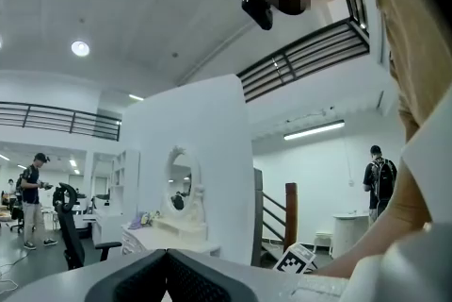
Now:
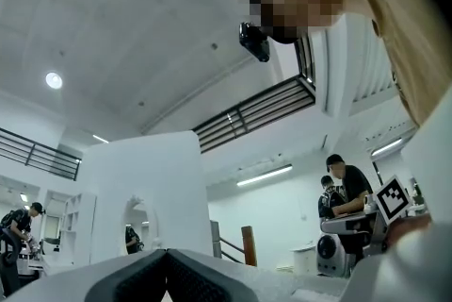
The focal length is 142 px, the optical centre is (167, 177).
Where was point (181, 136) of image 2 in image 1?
[223, 81]
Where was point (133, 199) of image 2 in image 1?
[175, 149]
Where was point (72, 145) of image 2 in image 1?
[111, 108]
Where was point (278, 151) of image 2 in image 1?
[329, 104]
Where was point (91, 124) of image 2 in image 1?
[126, 83]
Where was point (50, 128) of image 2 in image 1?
[86, 95]
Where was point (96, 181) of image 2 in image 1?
[138, 138]
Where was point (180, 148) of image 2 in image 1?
[222, 94]
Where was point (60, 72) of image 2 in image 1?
[85, 39]
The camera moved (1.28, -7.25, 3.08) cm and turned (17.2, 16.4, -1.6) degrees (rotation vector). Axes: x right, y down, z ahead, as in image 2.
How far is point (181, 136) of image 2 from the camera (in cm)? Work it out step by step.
Match in image 1: (223, 81)
Lens distortion: too large to triangulate
Depth by eye ≈ 133.8 cm
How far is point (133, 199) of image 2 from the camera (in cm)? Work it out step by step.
Match in image 1: (175, 149)
Lens distortion: small
Corrected for the turn = (175, 149) rotated by (-17.2, -16.4, 1.6) degrees = (134, 192)
Shift in y = 192 - 199 = -7 px, too small to triangulate
Depth by eye ≈ 139.1 cm
